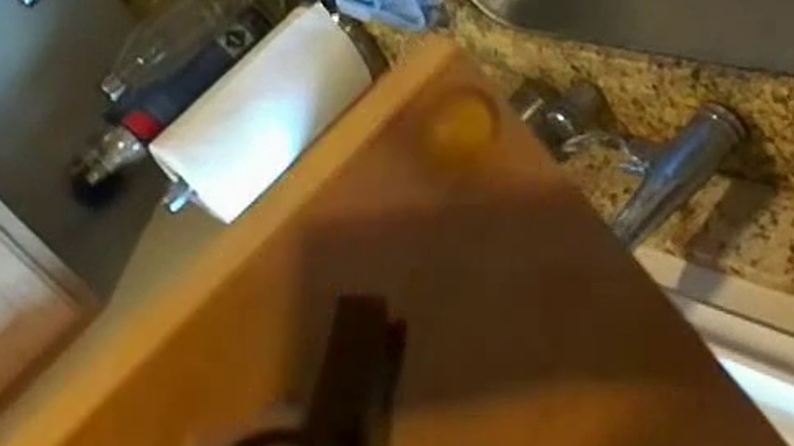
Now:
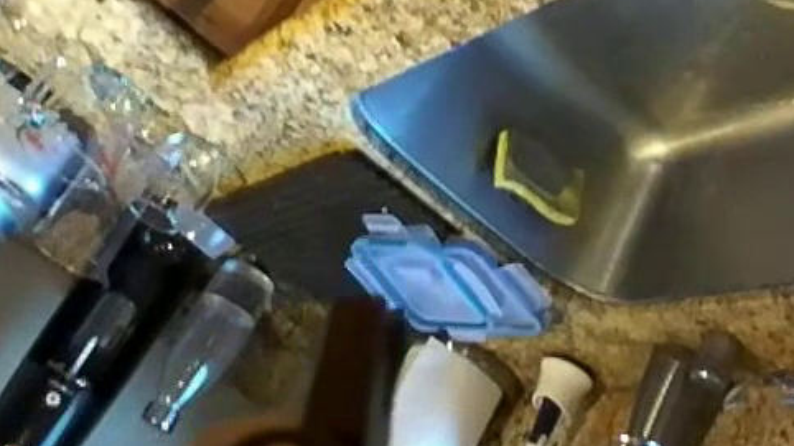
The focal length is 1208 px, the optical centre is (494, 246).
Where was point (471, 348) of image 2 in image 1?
[355, 25]
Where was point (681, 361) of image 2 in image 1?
[544, 100]
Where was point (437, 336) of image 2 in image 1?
[324, 2]
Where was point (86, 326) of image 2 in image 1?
out of view
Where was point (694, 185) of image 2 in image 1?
out of view
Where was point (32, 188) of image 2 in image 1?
out of view
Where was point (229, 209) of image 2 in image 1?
out of view
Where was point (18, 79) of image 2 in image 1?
out of view
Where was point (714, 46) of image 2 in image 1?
out of view
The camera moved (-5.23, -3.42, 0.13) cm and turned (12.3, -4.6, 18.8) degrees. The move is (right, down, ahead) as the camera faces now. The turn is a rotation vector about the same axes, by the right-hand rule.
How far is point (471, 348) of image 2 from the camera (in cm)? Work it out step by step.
Same point in image 1: (355, 25)
Lens distortion: small
Corrected for the turn = (355, 25) rotated by (-12.3, 4.6, -18.8) degrees = (432, 323)
Shift in x = 432 - 471 = -39 px
Pixels from centre = 432 - 494 = -62 px
Depth = (focal length * move right - pixels from centre * move ahead) / shift = (1208 * (-5.23) - (-62) * 0.13) / (-39) = (-6317.84 - (-8.06)) / (-39) = -6309.78 / (-39) = 161.8 cm
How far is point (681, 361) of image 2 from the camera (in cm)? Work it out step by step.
Same point in image 1: (544, 100)
Lens distortion: small
Corrected for the turn = (544, 100) rotated by (-12.3, 4.6, -18.8) degrees = (632, 332)
Shift in x = 632 - 681 = -49 px
Pixels from centre = 632 - 494 = 138 px
Depth = (focal length * move right - pixels from centre * move ahead) / shift = (1208 * (-5.23) - 138 * 0.13) / (-49) = (-6317.84 - 17.94) / (-49) = -6335.78 / (-49) = 129.3 cm
